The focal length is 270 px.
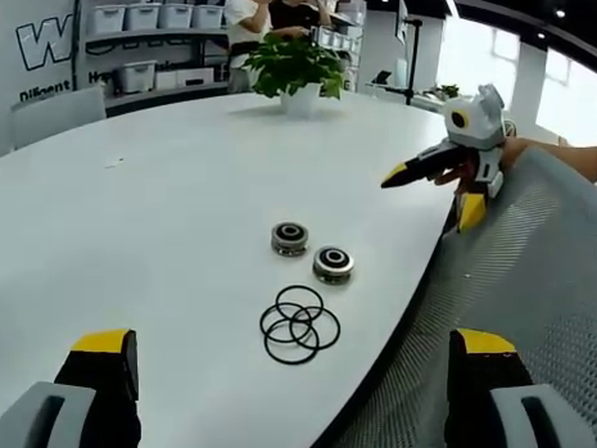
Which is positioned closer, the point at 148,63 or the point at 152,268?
the point at 152,268

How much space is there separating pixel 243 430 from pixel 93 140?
83.0cm

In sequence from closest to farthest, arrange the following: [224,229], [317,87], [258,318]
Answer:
[258,318], [224,229], [317,87]

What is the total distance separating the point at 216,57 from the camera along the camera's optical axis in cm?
253.4

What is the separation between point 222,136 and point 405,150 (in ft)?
1.626

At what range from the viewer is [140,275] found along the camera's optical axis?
0.813ft

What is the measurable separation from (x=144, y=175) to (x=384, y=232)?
0.422 m

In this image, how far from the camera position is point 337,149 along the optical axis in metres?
0.635

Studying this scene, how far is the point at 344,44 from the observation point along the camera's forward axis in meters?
3.669

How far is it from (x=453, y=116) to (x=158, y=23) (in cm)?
247.0

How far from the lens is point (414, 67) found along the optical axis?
5.966 ft

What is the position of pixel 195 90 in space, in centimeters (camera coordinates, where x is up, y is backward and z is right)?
(137.0, -242.9, -107.6)

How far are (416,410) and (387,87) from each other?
7.237 ft

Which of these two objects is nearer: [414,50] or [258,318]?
[258,318]

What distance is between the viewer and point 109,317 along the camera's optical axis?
0.197m

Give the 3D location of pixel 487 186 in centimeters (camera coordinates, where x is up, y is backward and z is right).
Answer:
(4.0, -25.6, 21.7)

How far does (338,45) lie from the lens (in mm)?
3572

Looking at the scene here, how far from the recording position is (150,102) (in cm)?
216.8

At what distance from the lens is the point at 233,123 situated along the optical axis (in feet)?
2.507

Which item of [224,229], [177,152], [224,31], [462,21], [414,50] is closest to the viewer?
[224,229]

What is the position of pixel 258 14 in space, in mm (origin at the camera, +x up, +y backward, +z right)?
(1321, -1335, -263)

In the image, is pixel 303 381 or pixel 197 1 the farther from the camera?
pixel 197 1

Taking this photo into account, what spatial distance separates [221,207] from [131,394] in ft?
1.046
